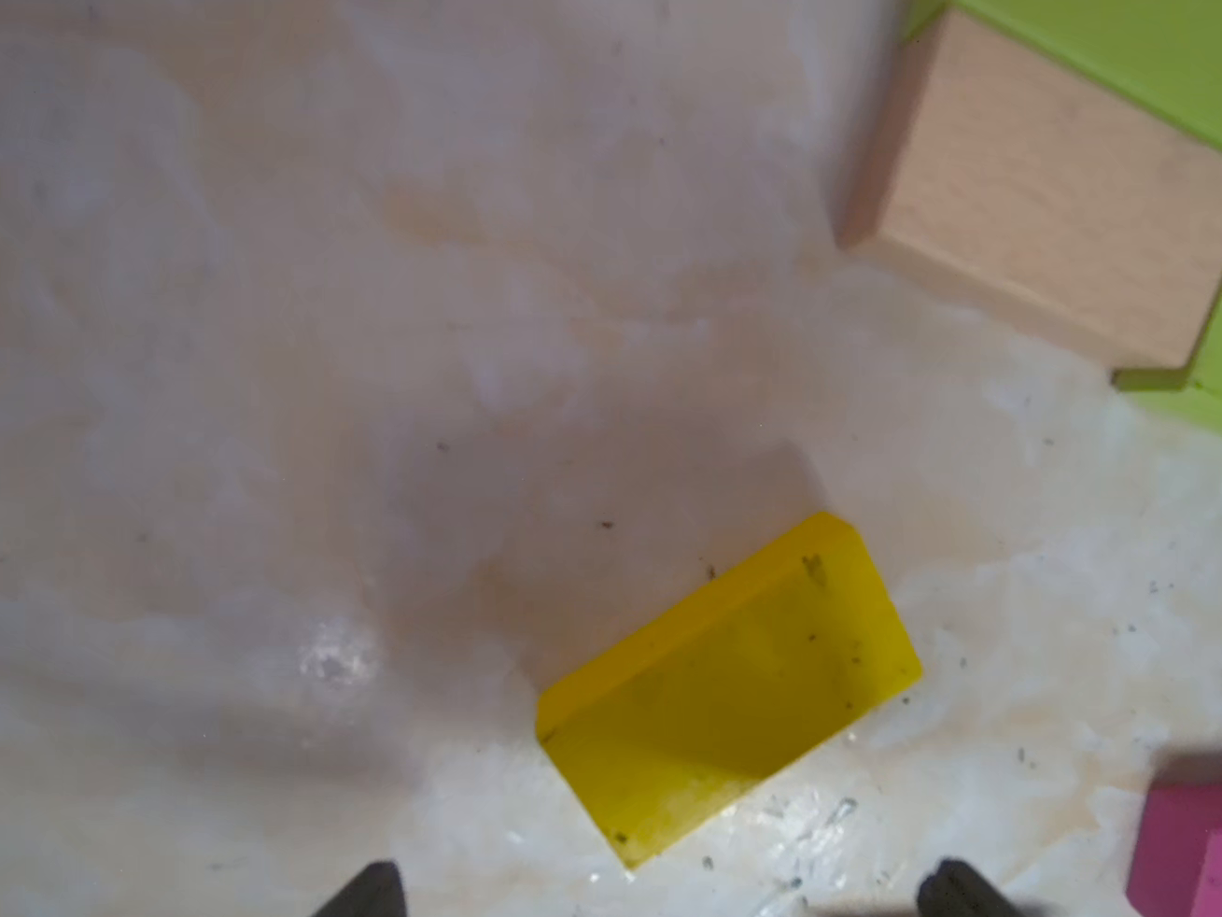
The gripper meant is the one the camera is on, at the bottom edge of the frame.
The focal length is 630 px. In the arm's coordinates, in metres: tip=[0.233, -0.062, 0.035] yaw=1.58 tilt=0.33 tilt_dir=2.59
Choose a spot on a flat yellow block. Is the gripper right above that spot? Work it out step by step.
Flat yellow block: at (724, 686)
Going straight down, the gripper lands at: (650, 845)
Gap right in the image ≈ 0.012 m
Gap up in the image ≈ 0.026 m
Image right, in the arm's axes = (cos(yaw), sin(yaw)) = (cos(1.58), sin(1.58)) = (-0.009, 1.000)
Image up, in the arm's axes = (-sin(yaw), cos(yaw)) = (-1.000, -0.009)
Move = gap right × image right + gap up × image up = 0.012 × (-0.009, 1.000) + 0.026 × (-1.000, -0.009) = (-0.026, 0.012) m
Goal = tip + move = (0.233, -0.062) + (-0.026, 0.012) = (0.207, -0.050) m
Distance to move = √((-0.026)² + 0.012²) = 0.029 m
Lined up (within 0.02 m)? 0.029 ≥ 0.02, so no
